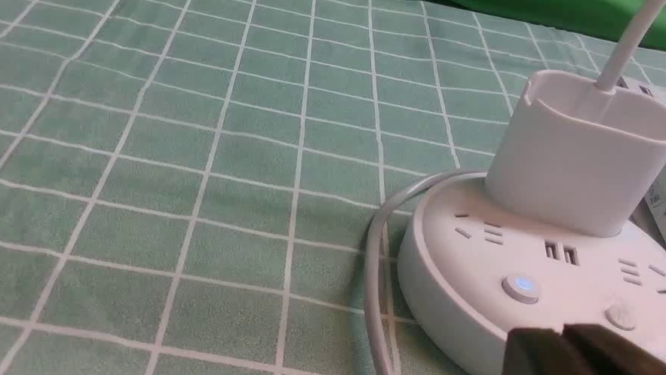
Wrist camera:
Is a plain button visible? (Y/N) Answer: Y
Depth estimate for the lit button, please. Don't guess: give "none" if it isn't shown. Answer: 28.9 cm
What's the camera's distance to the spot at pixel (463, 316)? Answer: 28.1 cm
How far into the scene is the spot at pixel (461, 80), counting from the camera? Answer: 51.6 cm
